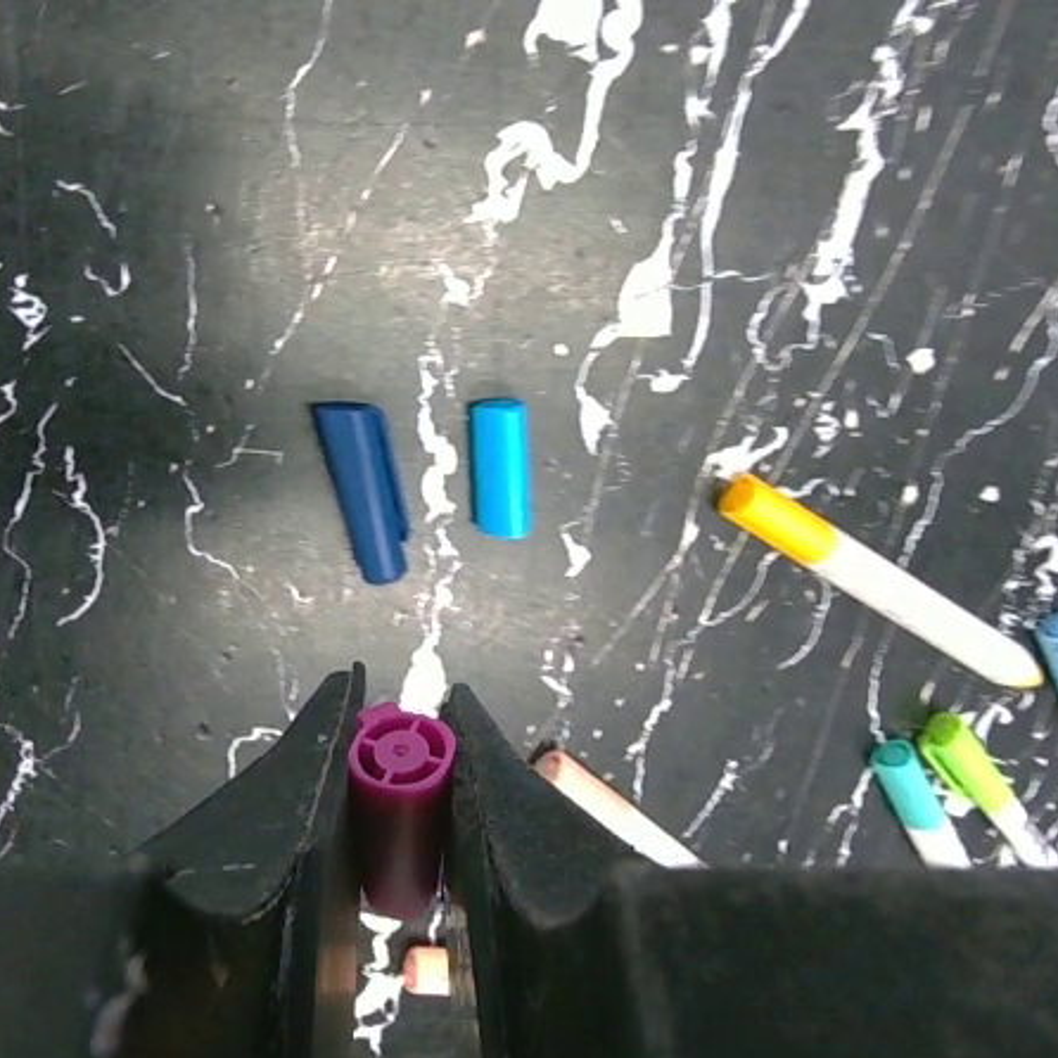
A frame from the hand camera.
Operator: If the green cap seen at (957, 753) should be pushed away from the blue cap seen at (354, 428), do the fingers go on its right or left side in the camera image?
1: right
2: left
Robot: 2
Operator: In a mirror-image copy of this picture, where would the blue cap seen at (354, 428) be relative to the green cap seen at (957, 753): left or right?
1: right
2: left
Robot: 1
